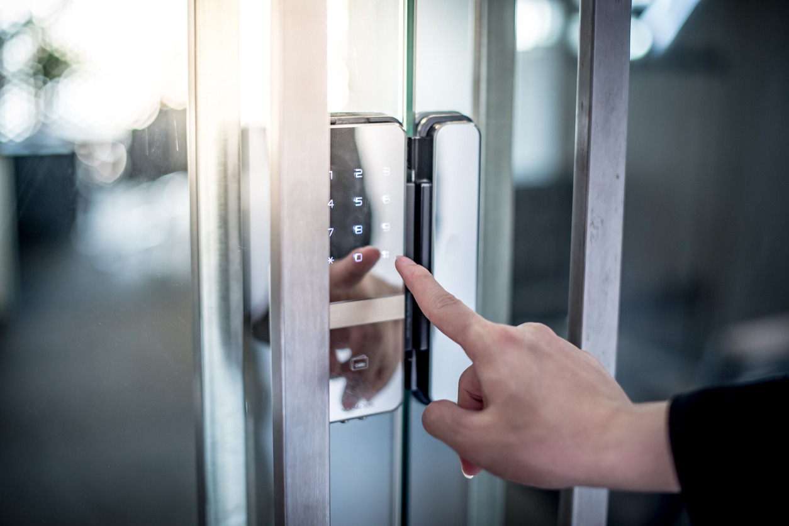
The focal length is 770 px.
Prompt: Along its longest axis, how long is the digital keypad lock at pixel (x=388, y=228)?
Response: roughly 17.0 cm

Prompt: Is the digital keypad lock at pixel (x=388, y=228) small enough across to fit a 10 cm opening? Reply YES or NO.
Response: YES

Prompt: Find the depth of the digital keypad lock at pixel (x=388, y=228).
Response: roughly 43.2 cm

